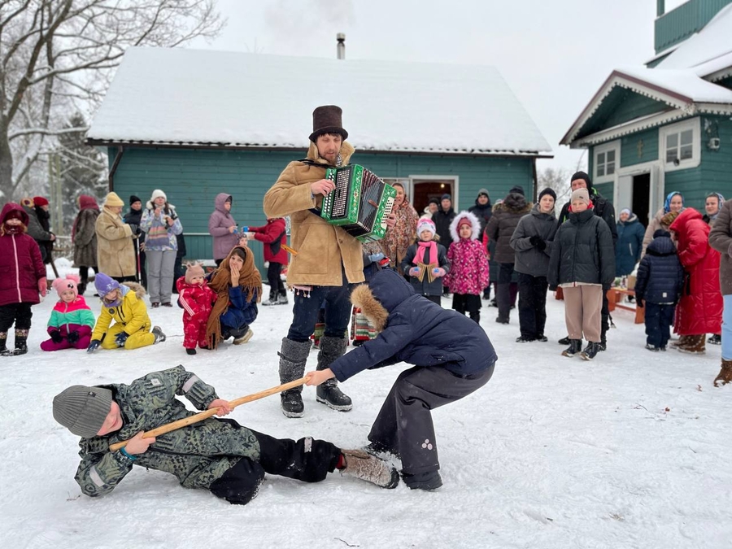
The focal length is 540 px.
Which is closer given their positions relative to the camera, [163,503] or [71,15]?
[163,503]

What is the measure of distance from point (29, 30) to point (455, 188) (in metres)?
18.4

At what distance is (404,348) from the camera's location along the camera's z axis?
114 inches

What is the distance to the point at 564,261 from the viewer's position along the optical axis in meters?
5.74

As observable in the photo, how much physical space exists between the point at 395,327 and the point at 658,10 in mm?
20970

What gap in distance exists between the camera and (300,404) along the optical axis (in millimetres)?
3766

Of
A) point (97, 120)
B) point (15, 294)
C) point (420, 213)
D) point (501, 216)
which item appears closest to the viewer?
point (15, 294)

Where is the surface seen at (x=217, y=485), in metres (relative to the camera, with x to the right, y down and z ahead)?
(-0.72, 1.02, 2.63)

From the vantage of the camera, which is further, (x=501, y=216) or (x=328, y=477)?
(x=501, y=216)

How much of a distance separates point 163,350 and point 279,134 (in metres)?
8.11

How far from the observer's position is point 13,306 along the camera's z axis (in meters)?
5.68

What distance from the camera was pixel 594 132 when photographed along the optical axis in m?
15.7

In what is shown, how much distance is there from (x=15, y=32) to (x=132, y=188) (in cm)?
1839

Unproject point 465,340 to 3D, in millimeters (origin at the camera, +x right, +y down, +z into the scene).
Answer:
(518, 343, 2830)

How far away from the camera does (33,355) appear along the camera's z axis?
553 cm

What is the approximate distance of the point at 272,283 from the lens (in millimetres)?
9133

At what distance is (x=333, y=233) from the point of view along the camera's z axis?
12.1ft

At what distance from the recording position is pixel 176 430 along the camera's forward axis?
2711 millimetres

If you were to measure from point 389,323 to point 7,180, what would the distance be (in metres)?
22.4

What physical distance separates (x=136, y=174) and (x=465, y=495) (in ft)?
37.6

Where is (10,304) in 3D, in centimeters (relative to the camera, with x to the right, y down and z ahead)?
(-367, 31, 562)

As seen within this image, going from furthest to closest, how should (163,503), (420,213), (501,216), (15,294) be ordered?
(420,213) → (501,216) → (15,294) → (163,503)

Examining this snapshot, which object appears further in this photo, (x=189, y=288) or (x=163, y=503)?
(x=189, y=288)
